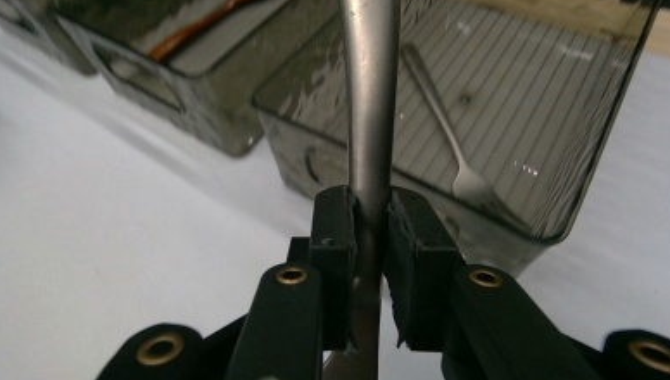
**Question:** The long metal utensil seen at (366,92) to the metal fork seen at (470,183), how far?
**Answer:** 17.4 cm

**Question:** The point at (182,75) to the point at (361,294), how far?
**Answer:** 17.1 cm

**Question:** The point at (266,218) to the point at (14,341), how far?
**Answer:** 16.0 cm

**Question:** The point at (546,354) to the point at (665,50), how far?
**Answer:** 36.9 cm

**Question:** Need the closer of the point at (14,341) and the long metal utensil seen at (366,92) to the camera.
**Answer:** the long metal utensil seen at (366,92)

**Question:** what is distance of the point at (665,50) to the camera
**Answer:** 30.2 cm

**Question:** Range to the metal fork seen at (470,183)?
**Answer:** 23.7 cm

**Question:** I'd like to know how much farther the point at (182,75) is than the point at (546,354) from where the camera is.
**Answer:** 15.4 cm

